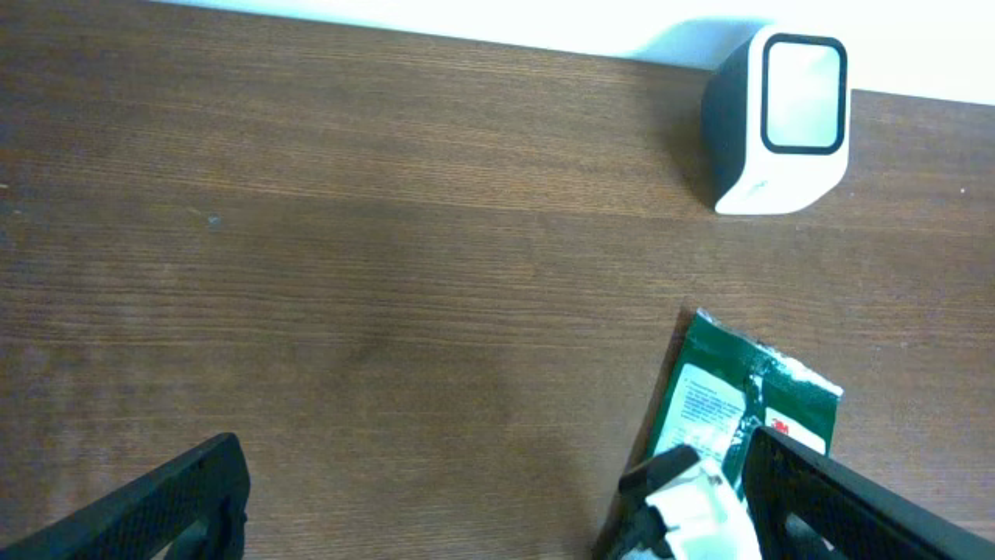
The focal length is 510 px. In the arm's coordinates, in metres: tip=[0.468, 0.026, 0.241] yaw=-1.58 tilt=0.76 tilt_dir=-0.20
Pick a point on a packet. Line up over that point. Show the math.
Packet: at (740, 388)
Going straight down, the gripper lands at: (426, 438)
Error right in the image ≈ 0.236 m
Error up in the image ≈ 0.037 m
Image right, in the arm's axes = (cos(yaw), sin(yaw)) = (cos(-1.58), sin(-1.58)) = (-0.009, -1.000)
Image up, in the arm's axes = (-sin(yaw), cos(yaw)) = (1.000, -0.009)
Move = error right · image right + error up · image up = 0.236 · (-0.009, -1.000) + 0.037 · (1.000, -0.009) = (0.035, -0.236) m
New position = tip + move = (0.468, 0.026) + (0.035, -0.236) = (0.503, -0.210) m
Length of the move = √(0.035² + (-0.236)²) = 0.239 m
Lined up to begin with (within 0.02 m)? 0.239 ≥ 0.02, so no
